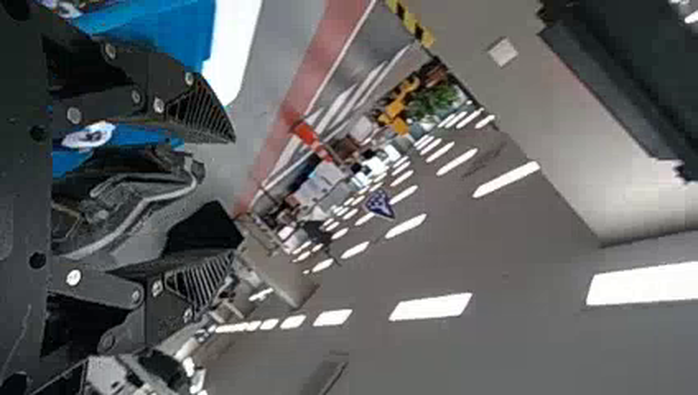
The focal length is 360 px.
am i right that the spot at pixel (545,152) is further from camera than the spot at pixel (234,372)
no

am i right that the spot at pixel (423,252) is further from camera than the spot at pixel (323,278)
no

am i right that the spot at pixel (318,91) is further from camera than the spot at pixel (474,354)
yes

distance from camera to the spot at pixel (537,106), in metres?
2.2 m

For the log: distance between the spot at pixel (234,372) and the spot at pixel (545,152), in metres?
6.3 m

